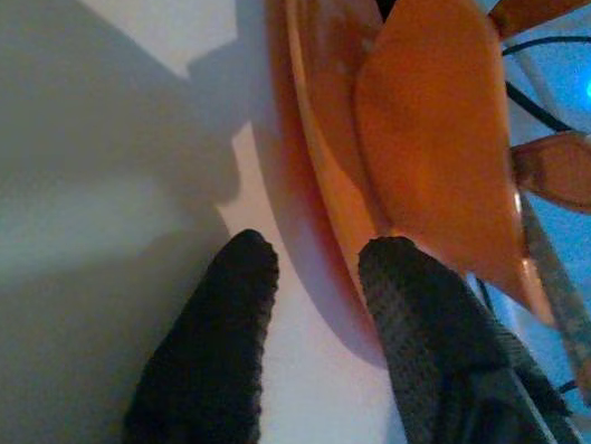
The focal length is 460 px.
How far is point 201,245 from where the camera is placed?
0.308 feet

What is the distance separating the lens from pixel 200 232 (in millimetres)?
94

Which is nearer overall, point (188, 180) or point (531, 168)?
point (188, 180)

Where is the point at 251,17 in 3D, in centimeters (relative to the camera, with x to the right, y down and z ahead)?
(-1.3, -6.1, 13.2)

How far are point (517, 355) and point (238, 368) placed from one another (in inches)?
1.58

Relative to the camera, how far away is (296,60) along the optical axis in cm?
14.5

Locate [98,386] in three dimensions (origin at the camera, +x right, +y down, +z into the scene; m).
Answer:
(-0.030, 0.025, 0.068)

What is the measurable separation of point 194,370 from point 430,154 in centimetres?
11.5

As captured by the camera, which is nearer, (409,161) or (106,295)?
(106,295)

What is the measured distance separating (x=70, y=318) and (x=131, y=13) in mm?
64

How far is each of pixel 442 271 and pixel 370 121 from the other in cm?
9.9

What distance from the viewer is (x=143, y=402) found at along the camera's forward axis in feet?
0.198

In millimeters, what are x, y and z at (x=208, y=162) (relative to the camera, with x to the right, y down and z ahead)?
(-20, -14, 103)

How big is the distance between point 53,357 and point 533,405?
0.067 m

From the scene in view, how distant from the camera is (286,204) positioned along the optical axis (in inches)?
4.96

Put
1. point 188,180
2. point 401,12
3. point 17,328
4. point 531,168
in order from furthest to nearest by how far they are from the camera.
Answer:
point 401,12
point 531,168
point 188,180
point 17,328

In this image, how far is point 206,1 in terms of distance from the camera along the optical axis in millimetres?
117

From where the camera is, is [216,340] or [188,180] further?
[188,180]

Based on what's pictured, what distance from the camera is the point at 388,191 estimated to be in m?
0.172

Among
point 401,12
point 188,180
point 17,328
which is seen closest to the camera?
point 17,328

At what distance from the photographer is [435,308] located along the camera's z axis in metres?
0.070

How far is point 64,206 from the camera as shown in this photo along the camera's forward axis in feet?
0.234
